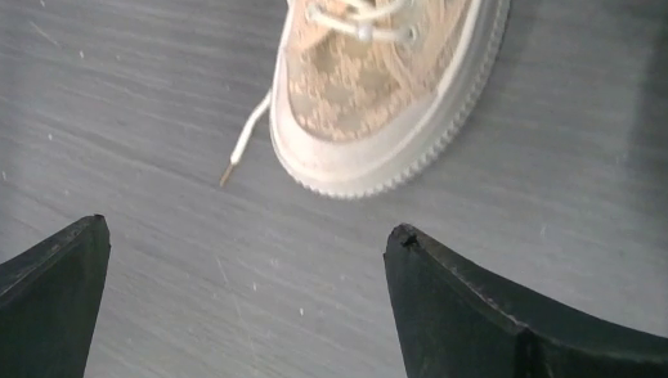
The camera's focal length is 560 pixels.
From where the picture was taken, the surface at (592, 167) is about 27.6 cm away.
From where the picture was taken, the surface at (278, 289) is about 35.1 cm away.
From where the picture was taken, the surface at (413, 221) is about 31.1 cm away.
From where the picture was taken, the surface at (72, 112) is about 39.4 cm away.
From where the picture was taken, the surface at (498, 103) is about 28.6 cm away.
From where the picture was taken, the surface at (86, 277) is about 12.8 cm away.
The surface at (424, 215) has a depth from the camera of 30.9 cm.
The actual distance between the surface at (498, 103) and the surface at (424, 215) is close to 6.9 cm.
